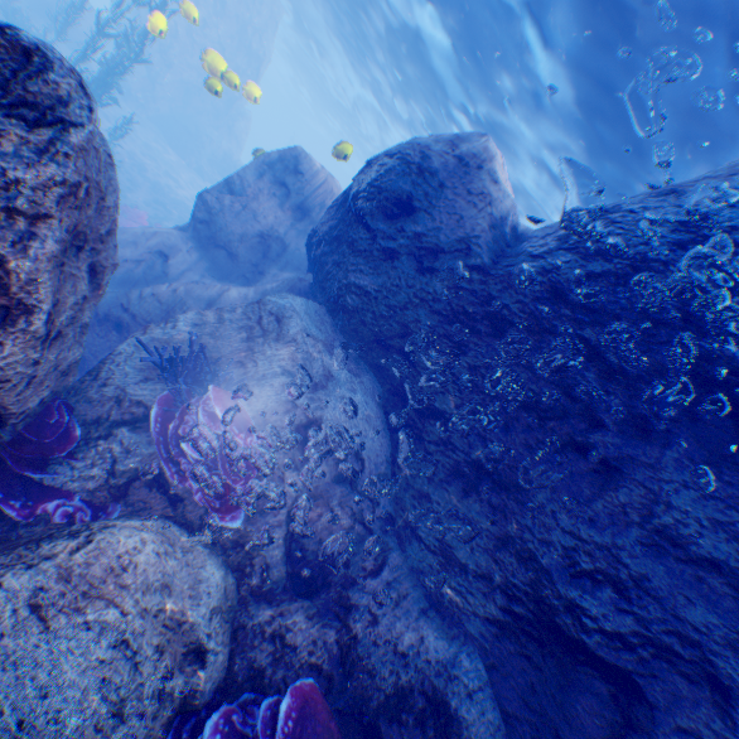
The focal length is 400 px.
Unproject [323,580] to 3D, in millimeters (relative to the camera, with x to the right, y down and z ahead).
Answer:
(-520, 2342, 4561)

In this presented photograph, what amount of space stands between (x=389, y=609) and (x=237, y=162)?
33.3 m

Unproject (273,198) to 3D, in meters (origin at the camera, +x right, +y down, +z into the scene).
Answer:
(-2.50, -4.43, 10.21)

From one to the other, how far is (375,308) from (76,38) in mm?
30714

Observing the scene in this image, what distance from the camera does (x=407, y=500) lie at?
17.2ft

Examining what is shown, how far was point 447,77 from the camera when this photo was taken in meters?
15.7

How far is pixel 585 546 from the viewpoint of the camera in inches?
158

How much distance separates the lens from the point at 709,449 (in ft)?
13.3

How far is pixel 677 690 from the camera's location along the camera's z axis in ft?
11.6

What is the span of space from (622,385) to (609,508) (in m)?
1.28

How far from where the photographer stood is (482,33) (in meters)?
11.9

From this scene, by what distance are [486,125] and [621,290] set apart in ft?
48.1

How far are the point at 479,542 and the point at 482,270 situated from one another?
10.8 feet

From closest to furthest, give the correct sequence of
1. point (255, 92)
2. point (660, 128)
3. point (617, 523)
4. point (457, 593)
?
point (617, 523) < point (457, 593) < point (660, 128) < point (255, 92)

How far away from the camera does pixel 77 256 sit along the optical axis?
132 inches

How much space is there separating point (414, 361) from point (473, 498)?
1919mm

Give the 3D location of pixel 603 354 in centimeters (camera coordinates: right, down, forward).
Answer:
(253, -17, 445)

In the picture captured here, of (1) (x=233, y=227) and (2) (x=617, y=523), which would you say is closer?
(2) (x=617, y=523)

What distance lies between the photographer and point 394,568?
15.2 feet

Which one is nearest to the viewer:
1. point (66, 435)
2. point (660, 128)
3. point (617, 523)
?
point (66, 435)

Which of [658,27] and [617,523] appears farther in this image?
[658,27]

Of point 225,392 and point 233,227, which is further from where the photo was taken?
point 233,227

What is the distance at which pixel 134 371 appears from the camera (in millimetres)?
4481
